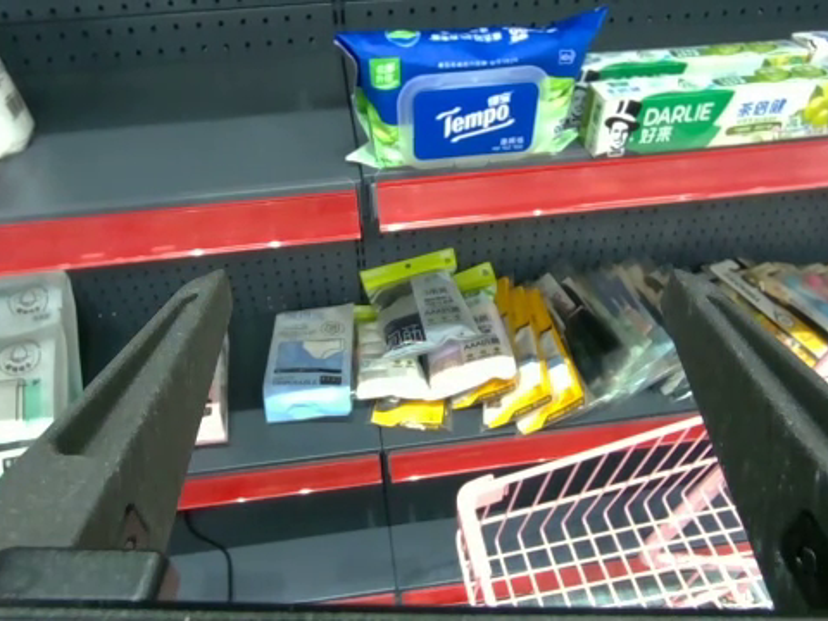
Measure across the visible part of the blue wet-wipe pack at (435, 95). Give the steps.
Real size ≈ 16.7 cm
Opposite edges: (355, 103), (574, 83)
Size in the image = √((574 − 355)² + (103 − 83)²) = 220 px
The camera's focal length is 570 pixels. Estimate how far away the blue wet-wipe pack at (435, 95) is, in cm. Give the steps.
Distance from the camera = focal length × real size / size in the image = 570 × 16.7 / 220 = 43.3 cm
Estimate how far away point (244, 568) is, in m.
1.03
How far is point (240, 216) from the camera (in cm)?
45.3
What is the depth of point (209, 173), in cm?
47.4
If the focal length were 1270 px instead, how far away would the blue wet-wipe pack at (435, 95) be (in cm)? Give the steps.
Distance from the camera = focal length × real size / size in the image = 1270 × 16.7 / 220 = 96.4 cm
